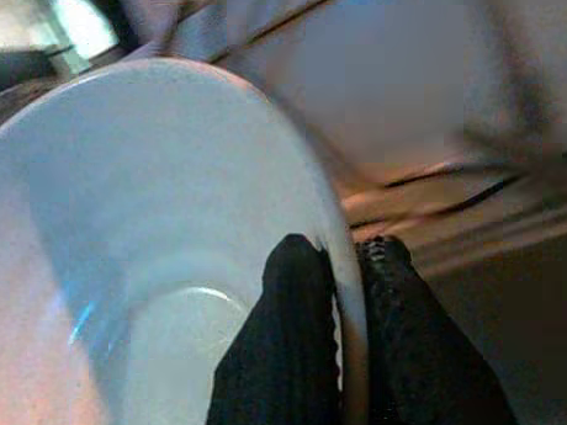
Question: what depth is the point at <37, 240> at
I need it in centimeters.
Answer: 16.4

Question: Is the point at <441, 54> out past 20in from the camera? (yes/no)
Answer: No.

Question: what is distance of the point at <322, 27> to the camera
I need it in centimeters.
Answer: 39.0

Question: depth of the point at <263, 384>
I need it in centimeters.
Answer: 6.1

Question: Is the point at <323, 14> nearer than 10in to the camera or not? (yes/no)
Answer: No.

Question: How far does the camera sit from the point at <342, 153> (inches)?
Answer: 17.0

